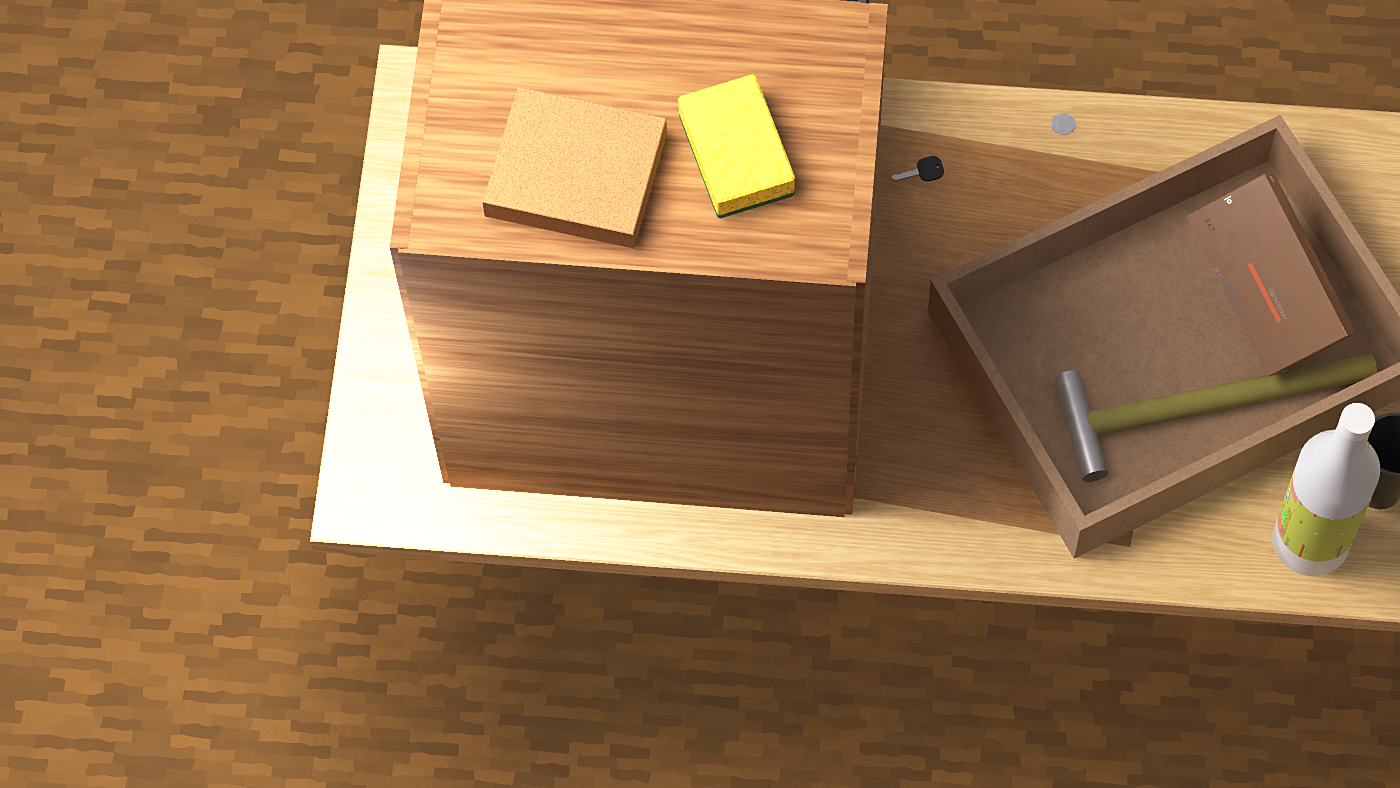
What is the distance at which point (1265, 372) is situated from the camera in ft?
11.483

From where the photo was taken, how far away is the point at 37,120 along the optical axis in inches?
170.98

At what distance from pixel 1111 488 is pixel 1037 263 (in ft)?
0.812

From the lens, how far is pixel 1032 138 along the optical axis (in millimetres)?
3614

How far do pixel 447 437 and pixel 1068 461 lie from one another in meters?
0.616

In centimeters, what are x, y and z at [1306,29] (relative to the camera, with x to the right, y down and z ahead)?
(75.4, -45.3, 436.0)

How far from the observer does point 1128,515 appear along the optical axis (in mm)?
3391

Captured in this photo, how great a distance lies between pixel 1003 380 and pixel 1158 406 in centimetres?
16.2

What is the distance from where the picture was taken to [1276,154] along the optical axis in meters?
3.562

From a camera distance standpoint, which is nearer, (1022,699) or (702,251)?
(702,251)

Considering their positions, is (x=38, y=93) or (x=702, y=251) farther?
(x=38, y=93)

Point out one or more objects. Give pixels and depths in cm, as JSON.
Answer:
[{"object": "hammer", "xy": [1188, 403], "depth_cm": 346.1}, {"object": "bottle", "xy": [1328, 495], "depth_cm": 324.1}]

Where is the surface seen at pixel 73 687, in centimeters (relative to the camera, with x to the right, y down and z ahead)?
(-72.2, 33.8, 404.4)

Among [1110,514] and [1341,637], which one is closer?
[1110,514]

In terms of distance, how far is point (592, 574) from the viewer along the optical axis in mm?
4088

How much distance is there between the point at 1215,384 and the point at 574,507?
650 mm

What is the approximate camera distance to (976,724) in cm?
400.5

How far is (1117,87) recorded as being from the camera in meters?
4.332
